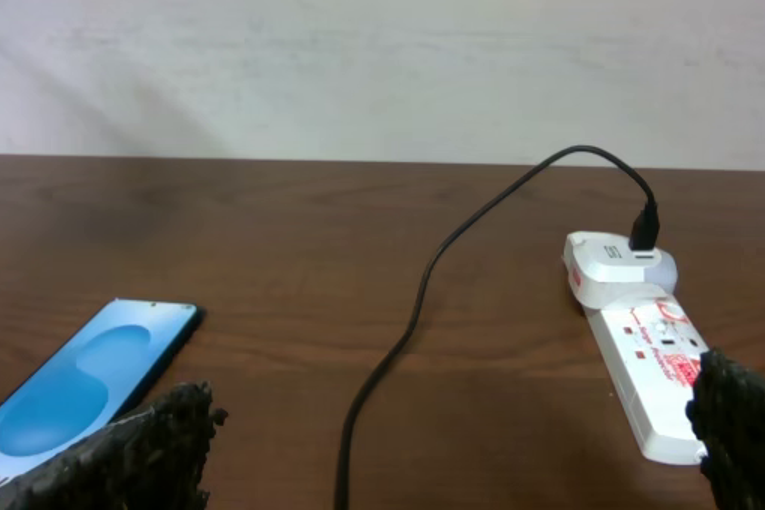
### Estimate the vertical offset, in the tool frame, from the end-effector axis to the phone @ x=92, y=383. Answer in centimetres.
The gripper should go 13.3 cm down.

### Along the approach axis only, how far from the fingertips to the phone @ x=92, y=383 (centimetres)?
Looks like 15.9 cm.

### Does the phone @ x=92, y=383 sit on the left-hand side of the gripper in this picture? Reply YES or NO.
YES.

